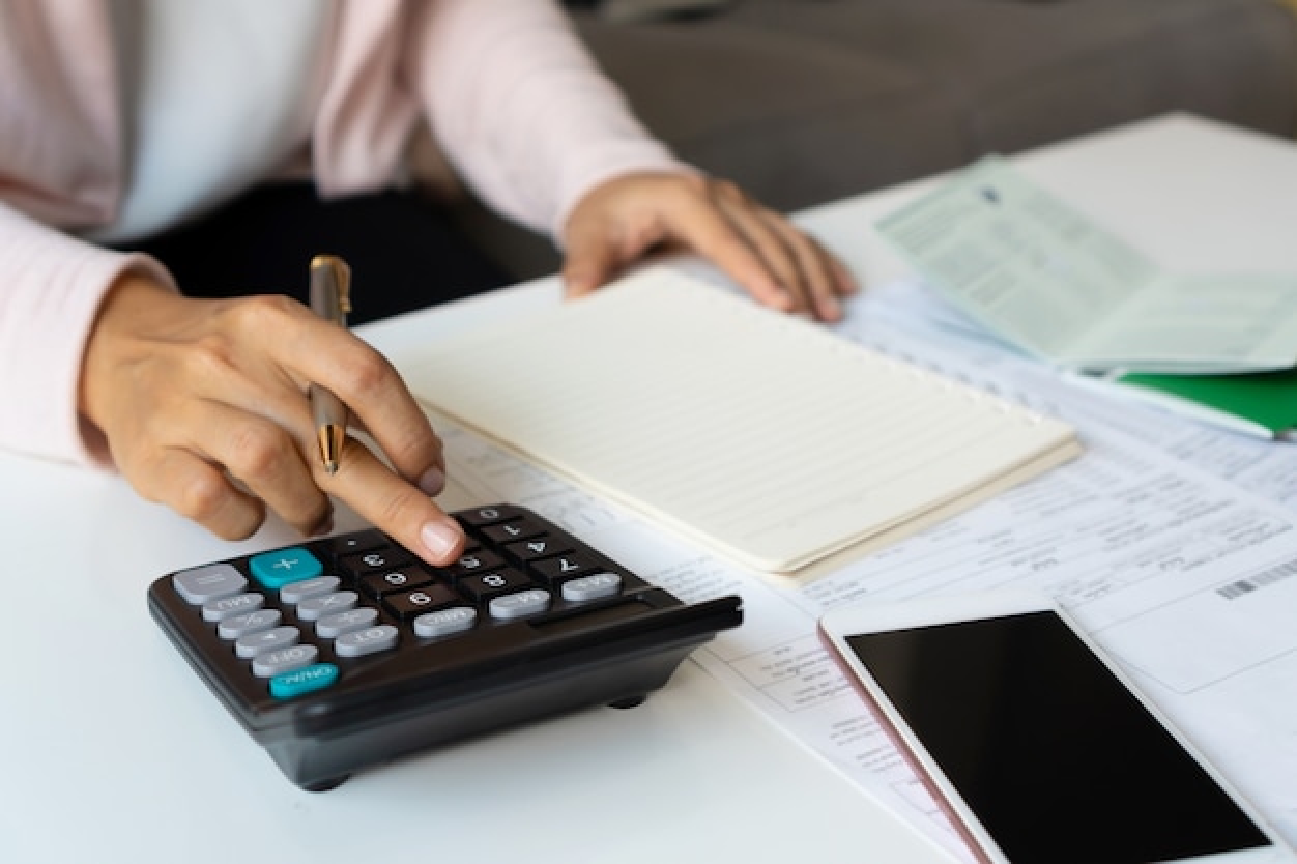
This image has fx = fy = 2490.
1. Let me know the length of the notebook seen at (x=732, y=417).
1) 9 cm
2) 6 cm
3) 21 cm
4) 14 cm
3)
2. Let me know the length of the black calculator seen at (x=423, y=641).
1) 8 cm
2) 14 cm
2)
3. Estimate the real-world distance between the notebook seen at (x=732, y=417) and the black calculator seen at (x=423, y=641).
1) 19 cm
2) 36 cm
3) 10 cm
1)
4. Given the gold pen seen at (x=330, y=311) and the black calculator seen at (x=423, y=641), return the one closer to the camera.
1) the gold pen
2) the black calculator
2)
